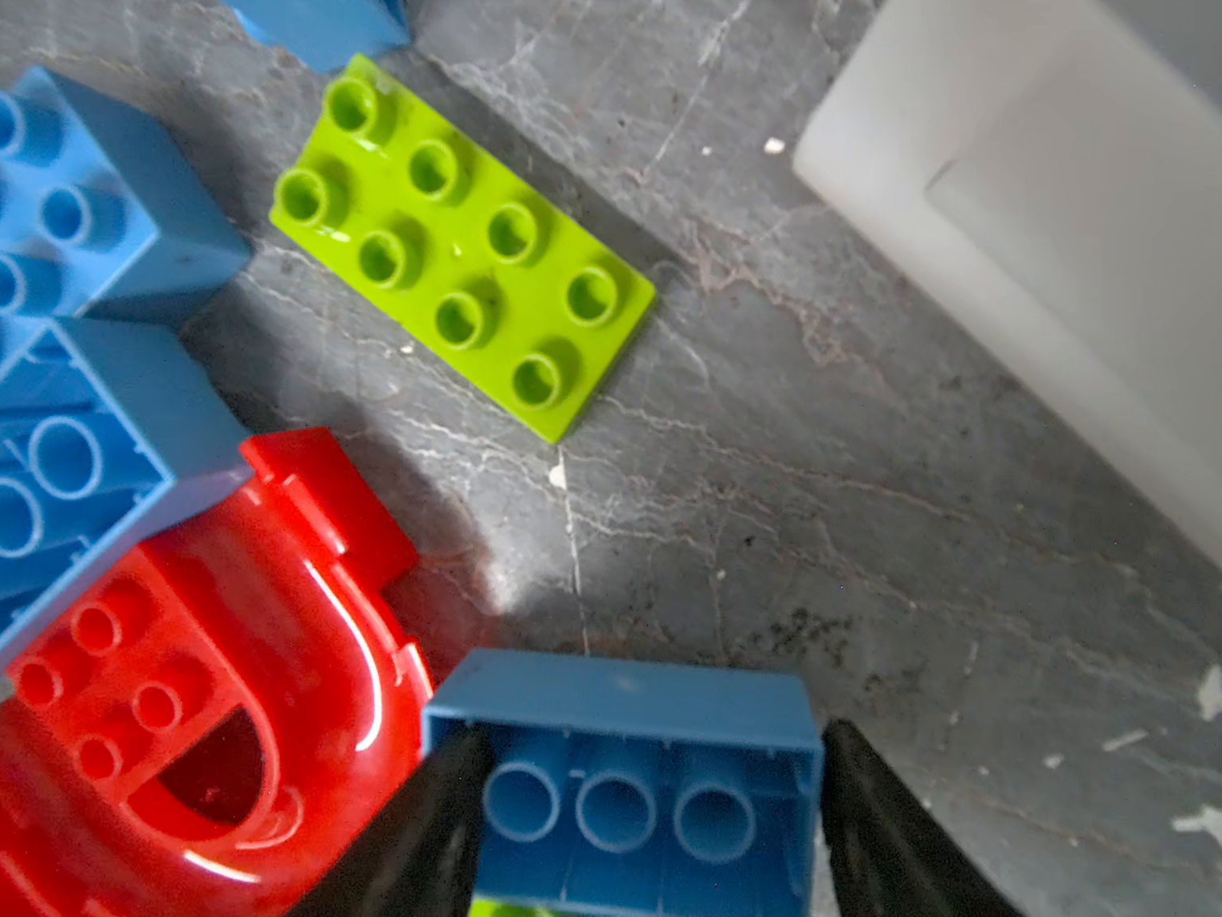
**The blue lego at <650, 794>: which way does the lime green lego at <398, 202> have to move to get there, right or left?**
right

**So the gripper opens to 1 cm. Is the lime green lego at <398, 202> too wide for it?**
yes

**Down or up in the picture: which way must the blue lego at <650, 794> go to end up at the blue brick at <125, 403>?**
up

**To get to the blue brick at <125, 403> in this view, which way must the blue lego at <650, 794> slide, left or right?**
left

